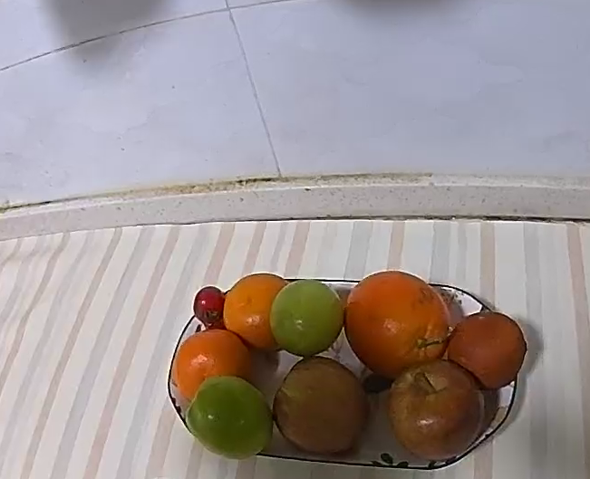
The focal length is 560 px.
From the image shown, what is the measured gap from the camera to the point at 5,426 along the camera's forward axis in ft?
1.56

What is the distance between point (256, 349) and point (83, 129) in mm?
287

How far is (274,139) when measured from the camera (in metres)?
0.50

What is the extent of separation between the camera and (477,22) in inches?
14.56

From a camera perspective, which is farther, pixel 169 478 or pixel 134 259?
pixel 134 259

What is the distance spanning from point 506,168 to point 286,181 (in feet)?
0.67

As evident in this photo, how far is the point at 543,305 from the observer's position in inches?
16.65

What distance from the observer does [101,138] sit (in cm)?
53.6

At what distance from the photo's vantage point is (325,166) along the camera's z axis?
515 millimetres

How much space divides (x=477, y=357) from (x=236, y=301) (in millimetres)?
187

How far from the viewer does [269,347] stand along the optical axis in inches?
16.78

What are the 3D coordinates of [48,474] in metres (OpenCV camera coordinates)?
(-0.228, 0.193, 0.432)

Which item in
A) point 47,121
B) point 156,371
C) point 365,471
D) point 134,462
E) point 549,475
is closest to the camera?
point 549,475

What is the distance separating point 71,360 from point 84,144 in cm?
21.3

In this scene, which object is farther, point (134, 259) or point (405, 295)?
point (134, 259)

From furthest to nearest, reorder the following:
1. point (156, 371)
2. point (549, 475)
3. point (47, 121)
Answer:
1. point (47, 121)
2. point (156, 371)
3. point (549, 475)

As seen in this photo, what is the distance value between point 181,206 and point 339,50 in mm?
243

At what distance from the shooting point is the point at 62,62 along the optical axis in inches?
18.32

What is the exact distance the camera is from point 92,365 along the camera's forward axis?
497 millimetres

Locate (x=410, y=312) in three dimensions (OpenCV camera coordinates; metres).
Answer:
(0.076, 0.048, 0.362)

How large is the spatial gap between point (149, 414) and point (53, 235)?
0.994 feet

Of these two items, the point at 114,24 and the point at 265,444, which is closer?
the point at 265,444

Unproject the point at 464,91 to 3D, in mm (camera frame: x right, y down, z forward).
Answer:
(129, -120, 420)
